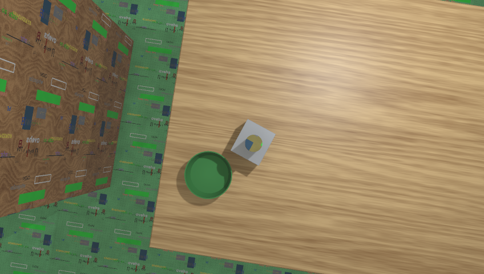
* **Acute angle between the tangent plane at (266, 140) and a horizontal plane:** 0 deg
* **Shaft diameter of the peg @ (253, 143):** 2.9 cm
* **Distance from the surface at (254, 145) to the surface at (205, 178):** 14.7 cm
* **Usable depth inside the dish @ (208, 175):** 2.6 cm
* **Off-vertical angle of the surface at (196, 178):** 90 deg
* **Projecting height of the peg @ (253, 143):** 5.2 cm
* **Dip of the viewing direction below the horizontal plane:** 88 deg
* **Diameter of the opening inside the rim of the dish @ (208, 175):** 8.5 cm
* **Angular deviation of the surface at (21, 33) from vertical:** 0 deg
